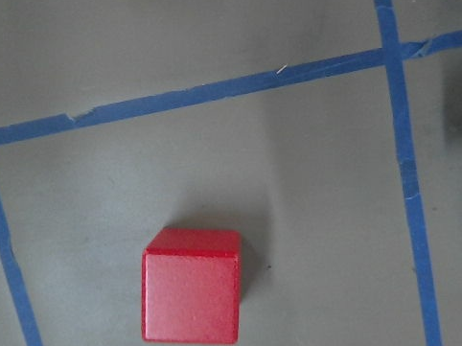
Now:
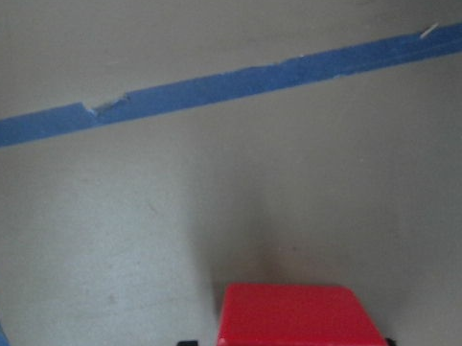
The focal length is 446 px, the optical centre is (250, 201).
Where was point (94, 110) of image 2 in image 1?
[73, 118]
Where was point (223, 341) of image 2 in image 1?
[145, 251]
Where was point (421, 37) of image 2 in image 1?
[277, 73]
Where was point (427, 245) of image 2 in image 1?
[287, 204]
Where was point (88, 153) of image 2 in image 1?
[70, 146]
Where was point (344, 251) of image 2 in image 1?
[234, 208]
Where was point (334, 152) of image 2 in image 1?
[226, 145]
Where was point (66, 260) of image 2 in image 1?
[57, 214]
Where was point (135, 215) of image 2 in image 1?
[100, 185]
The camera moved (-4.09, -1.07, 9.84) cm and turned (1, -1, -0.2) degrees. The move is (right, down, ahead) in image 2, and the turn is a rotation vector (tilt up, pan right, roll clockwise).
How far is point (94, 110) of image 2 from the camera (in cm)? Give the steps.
In image 1: (73, 118)
Lens distortion: small
With the camera's turn undone = (73, 118) rotated by (-1, 1, 0.2) degrees = (83, 126)
Parallax in y = 126 - 110 = 16 px
Pixels from centre = 126 - 201 = -75 px
Depth = (focal length * move down - pixels from centre * move ahead) / parallax = (446 * (-1.07) - (-75) * 9.84) / 16 = (-477.22 - (-738)) / 16 = 260.78 / 16 = 16.3 cm
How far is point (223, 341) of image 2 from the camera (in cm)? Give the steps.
In image 1: (145, 251)
Lens distortion: small
With the camera's turn undone = (145, 251) rotated by (-1, 1, 0.2) degrees = (153, 258)
Parallax in y = 258 - 341 = -83 px
Pixels from centre = 258 - 201 = 57 px
Depth = (focal length * move down - pixels from centre * move ahead) / parallax = (446 * (-1.07) - 57 * 9.84) / (-83) = (-477.22 - 560.88) / (-83) = -1038.1 / (-83) = 12.5 cm
